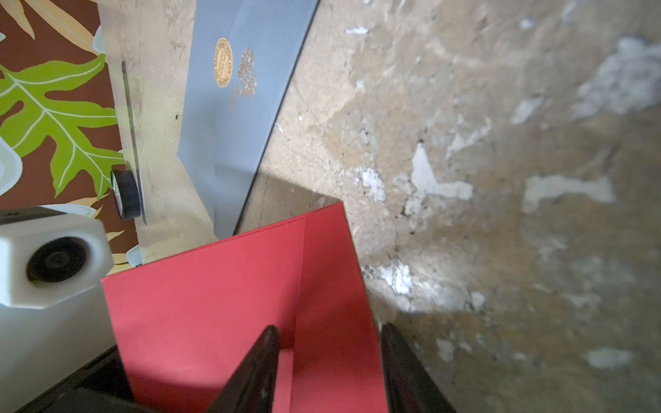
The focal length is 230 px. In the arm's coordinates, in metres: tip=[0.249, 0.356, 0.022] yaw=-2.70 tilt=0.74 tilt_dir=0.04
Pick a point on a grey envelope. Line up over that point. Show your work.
Grey envelope: pixel (226, 129)
Going straight down, the gripper lands at: (330, 338)
Error right in the image ≈ -0.102 m
Error up in the image ≈ 0.084 m
Image right, in the arm's axes = (cos(yaw), sin(yaw)) = (cos(-2.70), sin(-2.70)) = (-0.904, -0.427)
Image up, in the arm's axes = (-sin(yaw), cos(yaw)) = (0.427, -0.904)
Move = error right · image right + error up · image up = -0.102 · (-0.904, -0.427) + 0.084 · (0.427, -0.904) = (0.128, -0.032) m
Goal = tip + move = (0.249, 0.356) + (0.128, -0.032) = (0.377, 0.324) m
Length of the move = √(0.128² + (-0.032)²) = 0.132 m
Lined up to begin with (within 0.02 m)? 0.132 ≥ 0.02, so no
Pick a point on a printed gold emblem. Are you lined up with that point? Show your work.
Printed gold emblem: pixel (246, 69)
Going straight down, the gripper lands at: (330, 338)
Error right in the image ≈ -0.071 m
Error up in the image ≈ 0.111 m
Image right, in the arm's axes = (cos(yaw), sin(yaw)) = (cos(-2.70), sin(-2.70)) = (-0.904, -0.427)
Image up, in the arm's axes = (-sin(yaw), cos(yaw)) = (0.427, -0.904)
Move = error right · image right + error up · image up = -0.071 · (-0.904, -0.427) + 0.111 · (0.427, -0.904) = (0.112, -0.070) m
Goal = tip + move = (0.249, 0.356) + (0.112, -0.070) = (0.361, 0.286) m
Length of the move = √(0.112² + (-0.070)²) = 0.132 m
Lined up (within 0.02 m)? 0.132 ≥ 0.02, so no
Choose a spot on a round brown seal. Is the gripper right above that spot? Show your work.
Round brown seal: pixel (223, 59)
Going straight down, the gripper lands at: (330, 338)
Error right in the image ≈ -0.096 m
Error up in the image ≈ 0.122 m
Image right, in the arm's axes = (cos(yaw), sin(yaw)) = (cos(-2.70), sin(-2.70)) = (-0.904, -0.427)
Image up, in the arm's axes = (-sin(yaw), cos(yaw)) = (0.427, -0.904)
Move = error right · image right + error up · image up = -0.096 · (-0.904, -0.427) + 0.122 · (0.427, -0.904) = (0.139, -0.069) m
Goal = tip + move = (0.249, 0.356) + (0.139, -0.069) = (0.388, 0.287) m
Length of the move = √(0.139² + (-0.069)²) = 0.155 m
Lined up (within 0.02 m)? 0.155 ≥ 0.02, so no
